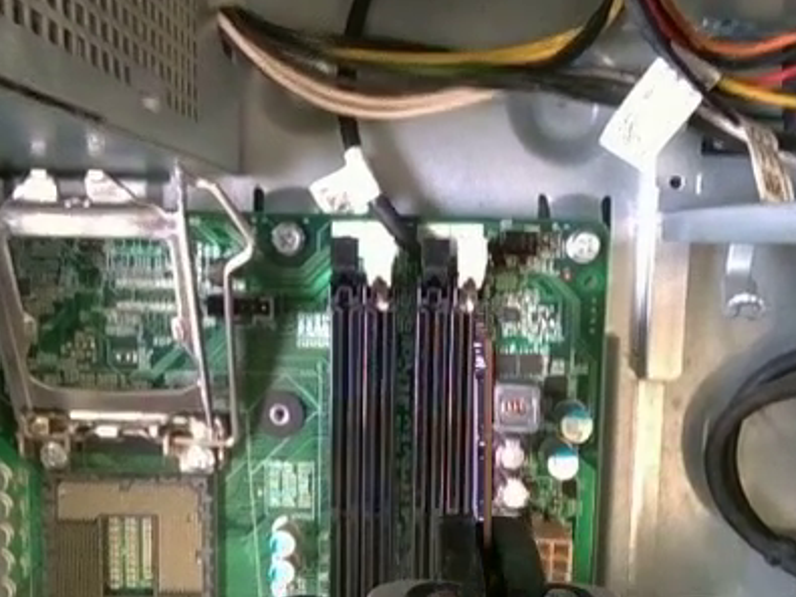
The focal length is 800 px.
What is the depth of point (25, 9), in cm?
8.8
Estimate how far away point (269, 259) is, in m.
0.195
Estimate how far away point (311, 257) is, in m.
0.195
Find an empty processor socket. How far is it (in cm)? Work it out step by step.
Position in the image: (129, 545)
Endpoints: (49, 557), (202, 557)
Size in pixels = 202 - 49 = 153 px
Real size ≈ 3.8 cm
Depth = focal length * real size / size in pixels = 800 * 3.8 / 153 = 19.9 cm
